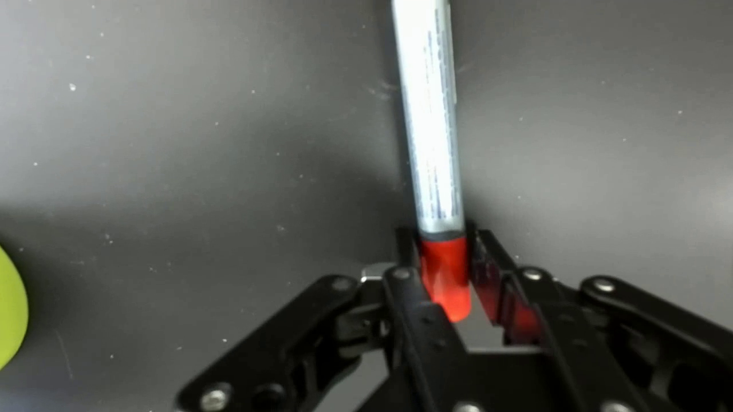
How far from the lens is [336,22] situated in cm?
15.1

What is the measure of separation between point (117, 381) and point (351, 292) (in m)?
0.14

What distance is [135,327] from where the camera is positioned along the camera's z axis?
0.587ft

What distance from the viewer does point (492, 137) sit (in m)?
0.17

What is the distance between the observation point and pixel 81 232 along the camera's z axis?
16.7 centimetres

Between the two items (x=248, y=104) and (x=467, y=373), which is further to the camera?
(x=248, y=104)

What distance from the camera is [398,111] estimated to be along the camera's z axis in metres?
0.16

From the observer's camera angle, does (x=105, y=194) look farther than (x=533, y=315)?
Yes

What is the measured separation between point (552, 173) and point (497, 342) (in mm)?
79

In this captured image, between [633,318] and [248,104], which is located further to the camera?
[248,104]

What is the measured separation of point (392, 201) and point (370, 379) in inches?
3.32

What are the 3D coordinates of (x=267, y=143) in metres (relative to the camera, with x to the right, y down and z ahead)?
(-0.039, -0.025, 0.161)

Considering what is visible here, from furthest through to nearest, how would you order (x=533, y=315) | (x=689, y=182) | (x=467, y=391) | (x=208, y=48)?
(x=689, y=182)
(x=208, y=48)
(x=533, y=315)
(x=467, y=391)

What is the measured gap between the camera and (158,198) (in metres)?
0.17

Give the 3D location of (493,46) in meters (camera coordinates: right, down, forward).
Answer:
(0.046, -0.060, 0.156)

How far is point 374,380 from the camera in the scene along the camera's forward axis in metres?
0.19

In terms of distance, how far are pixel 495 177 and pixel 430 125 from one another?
0.04m

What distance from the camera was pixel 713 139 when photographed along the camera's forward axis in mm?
170

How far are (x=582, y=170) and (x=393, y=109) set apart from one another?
81 mm

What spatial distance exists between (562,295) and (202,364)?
15.1cm

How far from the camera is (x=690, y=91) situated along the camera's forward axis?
0.538 feet

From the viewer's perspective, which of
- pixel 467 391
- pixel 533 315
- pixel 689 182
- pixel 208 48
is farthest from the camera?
pixel 689 182

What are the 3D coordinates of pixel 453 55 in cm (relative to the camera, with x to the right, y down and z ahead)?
(3.2, -5.7, 15.6)
